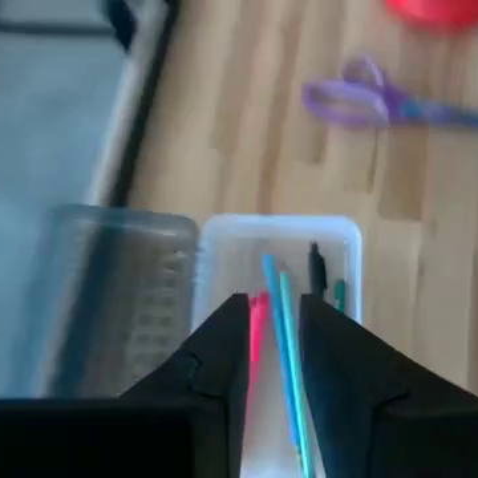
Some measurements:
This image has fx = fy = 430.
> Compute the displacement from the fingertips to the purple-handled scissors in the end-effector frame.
10.5 centimetres right, 4.2 centimetres up, 34.2 centimetres forward
